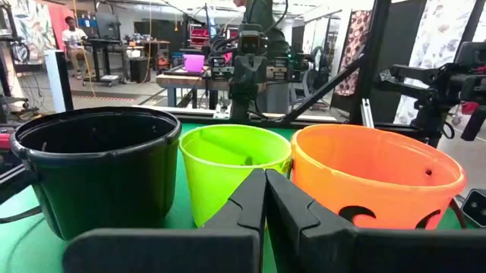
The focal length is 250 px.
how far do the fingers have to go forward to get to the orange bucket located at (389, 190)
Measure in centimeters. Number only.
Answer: 7.9
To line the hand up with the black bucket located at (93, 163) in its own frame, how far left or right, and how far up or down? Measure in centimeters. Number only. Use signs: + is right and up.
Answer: -14.8, -4.2
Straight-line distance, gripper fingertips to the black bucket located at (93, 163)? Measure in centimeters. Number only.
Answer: 18.6
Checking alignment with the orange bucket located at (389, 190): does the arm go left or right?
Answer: right
